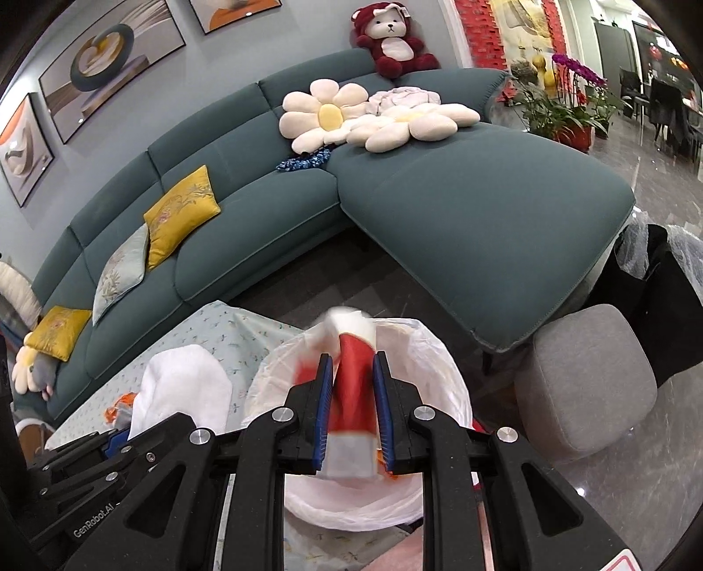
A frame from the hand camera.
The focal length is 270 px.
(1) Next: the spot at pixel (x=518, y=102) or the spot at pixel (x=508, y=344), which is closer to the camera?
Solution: the spot at pixel (x=508, y=344)
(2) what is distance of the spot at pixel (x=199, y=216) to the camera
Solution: about 934 mm
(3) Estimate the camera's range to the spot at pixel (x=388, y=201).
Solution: about 655 mm
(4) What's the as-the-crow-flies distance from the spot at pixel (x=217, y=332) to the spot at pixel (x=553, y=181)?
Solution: about 822 mm
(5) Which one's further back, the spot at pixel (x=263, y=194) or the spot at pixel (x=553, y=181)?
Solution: the spot at pixel (x=263, y=194)
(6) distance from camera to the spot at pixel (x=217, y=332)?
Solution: about 459 mm
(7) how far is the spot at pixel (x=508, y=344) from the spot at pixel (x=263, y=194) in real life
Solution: about 923 mm
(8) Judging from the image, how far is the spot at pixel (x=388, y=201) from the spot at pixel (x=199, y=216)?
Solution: about 762 mm
